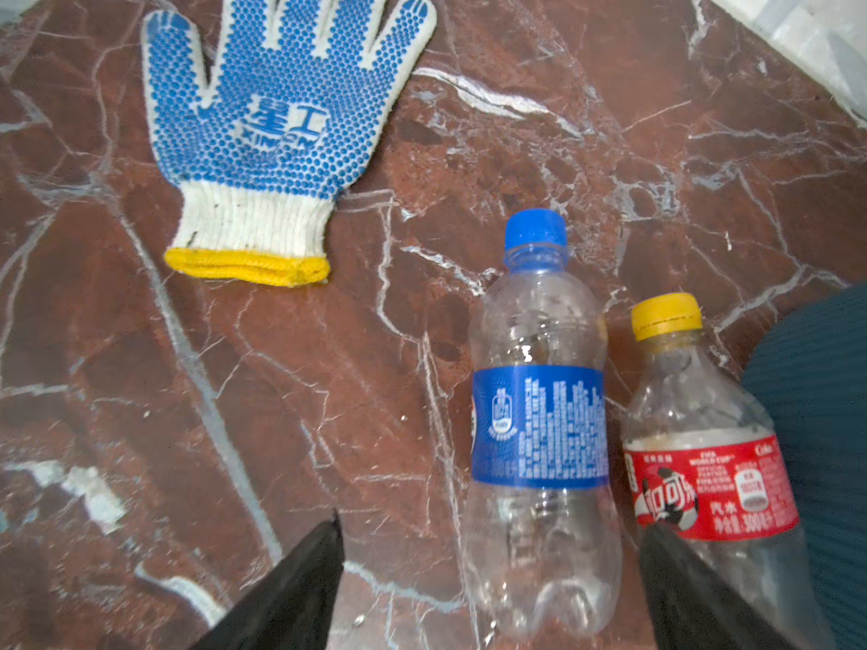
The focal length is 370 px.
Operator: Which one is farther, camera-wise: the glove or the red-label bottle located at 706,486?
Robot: glove
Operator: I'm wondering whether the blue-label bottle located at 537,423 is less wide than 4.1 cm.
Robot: no
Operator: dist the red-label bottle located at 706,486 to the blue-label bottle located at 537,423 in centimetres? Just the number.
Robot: 6.9
